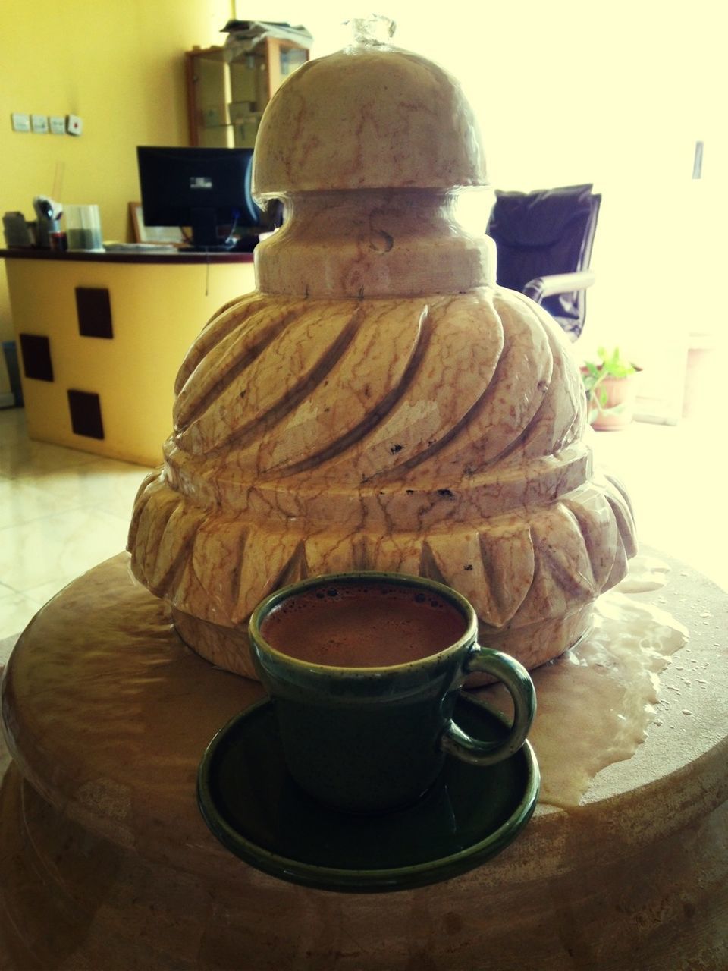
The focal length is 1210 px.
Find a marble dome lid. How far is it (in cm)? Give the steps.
Position in the image: (367, 124)
Edge pixels: (258, 132), (474, 117)
Size in pixels = sqrt((474 - 258)^2 + (132 - 117)^2) = 217 px
True size ≈ 15.1 cm
Depth = focal length * true size / size in pixels = 1210 * 15.1 / 217 = 84.2 cm
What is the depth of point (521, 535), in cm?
82.0
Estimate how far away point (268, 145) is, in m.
0.875
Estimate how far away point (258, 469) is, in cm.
84.1
